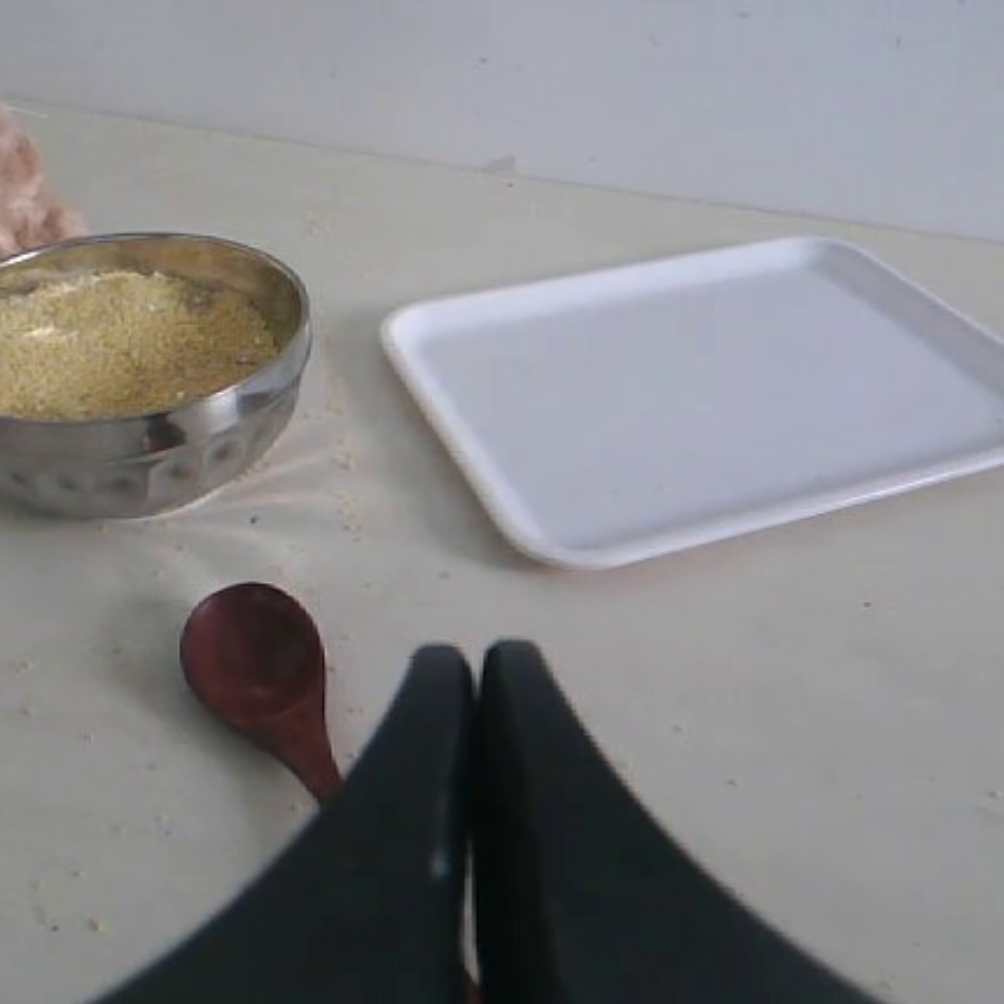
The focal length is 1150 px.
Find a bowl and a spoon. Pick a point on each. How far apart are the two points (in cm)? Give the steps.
Bowl: pixel (145, 465), depth ≈ 37.4 cm
Spoon: pixel (248, 643), depth ≈ 36.0 cm
Offset across the image ≈ 6.6 cm
Depth offset = 37.4 − 36.0 = 1.4 cm
Straight-line distance = √(offset across the image² + depth offset²) = √(6.6² + 1.4²) = 6.7 cm
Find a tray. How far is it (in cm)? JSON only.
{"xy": [633, 414], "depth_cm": 48.3}
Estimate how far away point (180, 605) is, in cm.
38.6
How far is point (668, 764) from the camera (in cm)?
33.6
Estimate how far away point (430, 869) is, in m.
0.076
